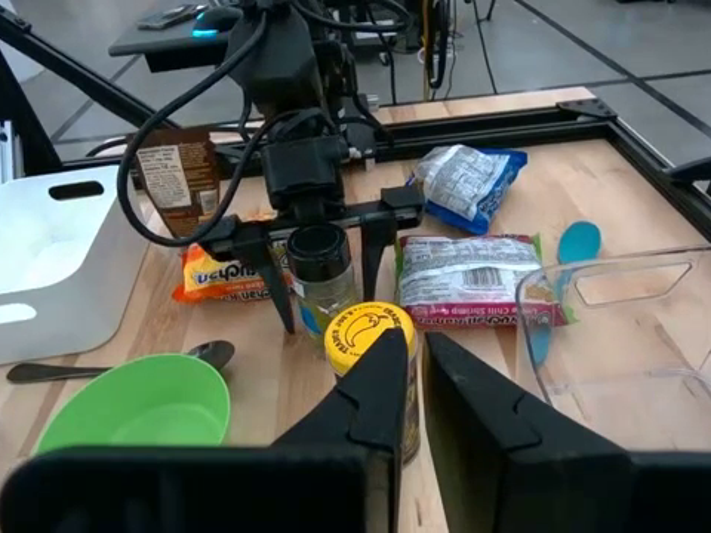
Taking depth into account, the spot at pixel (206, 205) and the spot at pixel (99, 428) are 24.8 centimeters apart.
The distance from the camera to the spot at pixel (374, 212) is 37.6 centimeters.
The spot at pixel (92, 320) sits 41.2 centimeters from the camera.
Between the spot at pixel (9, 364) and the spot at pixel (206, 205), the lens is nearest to the spot at pixel (9, 364).
